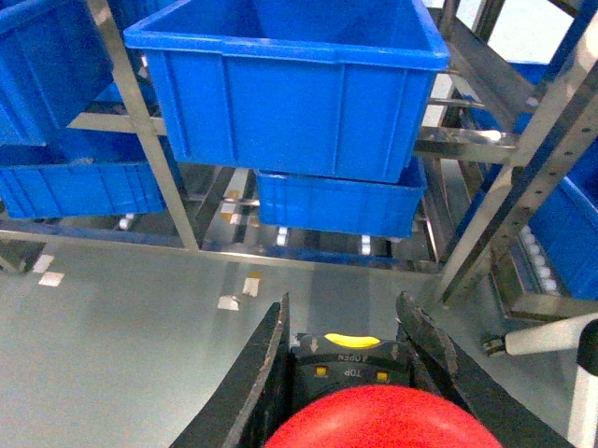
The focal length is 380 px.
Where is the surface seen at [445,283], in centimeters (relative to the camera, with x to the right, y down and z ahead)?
(35.2, 12.8, 96.6)

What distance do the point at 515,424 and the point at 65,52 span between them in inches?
28.40

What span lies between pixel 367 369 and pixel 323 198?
0.877 metres

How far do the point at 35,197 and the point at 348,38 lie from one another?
2.854 ft

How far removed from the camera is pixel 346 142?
473 millimetres

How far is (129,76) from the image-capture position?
58.3 cm

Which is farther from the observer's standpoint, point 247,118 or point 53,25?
point 53,25

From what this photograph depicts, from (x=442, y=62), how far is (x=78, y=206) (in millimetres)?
981

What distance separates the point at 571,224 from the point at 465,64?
46.3 centimetres

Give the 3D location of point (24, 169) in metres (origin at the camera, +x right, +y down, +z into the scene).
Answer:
(-0.687, -0.156, 0.922)

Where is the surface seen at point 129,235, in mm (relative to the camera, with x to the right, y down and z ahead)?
(-468, 7, 1000)

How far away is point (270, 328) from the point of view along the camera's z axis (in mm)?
81

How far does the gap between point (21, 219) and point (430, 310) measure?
1.154 meters

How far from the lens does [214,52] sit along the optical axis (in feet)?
1.333

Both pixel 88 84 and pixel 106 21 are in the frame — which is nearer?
pixel 106 21

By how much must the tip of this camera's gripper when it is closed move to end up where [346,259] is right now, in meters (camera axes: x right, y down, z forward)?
(0.091, 0.044, 0.873)

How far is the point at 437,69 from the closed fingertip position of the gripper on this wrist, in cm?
38.1

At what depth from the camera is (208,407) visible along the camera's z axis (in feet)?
0.209

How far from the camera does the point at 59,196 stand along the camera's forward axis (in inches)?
38.72

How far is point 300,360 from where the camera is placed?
8.7 centimetres

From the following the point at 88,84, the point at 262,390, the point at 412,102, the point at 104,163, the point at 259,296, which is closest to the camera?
the point at 262,390

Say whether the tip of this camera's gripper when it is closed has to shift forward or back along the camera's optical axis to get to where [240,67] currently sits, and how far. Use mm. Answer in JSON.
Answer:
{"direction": "forward", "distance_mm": 319}

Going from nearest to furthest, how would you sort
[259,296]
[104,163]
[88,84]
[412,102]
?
[412,102] → [88,84] → [104,163] → [259,296]

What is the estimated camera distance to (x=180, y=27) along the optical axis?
527 mm

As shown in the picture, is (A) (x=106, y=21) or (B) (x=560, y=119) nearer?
(A) (x=106, y=21)

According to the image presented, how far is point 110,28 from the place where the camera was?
526 millimetres

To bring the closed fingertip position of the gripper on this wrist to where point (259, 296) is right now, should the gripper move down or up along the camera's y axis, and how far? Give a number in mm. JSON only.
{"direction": "down", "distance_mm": 176}
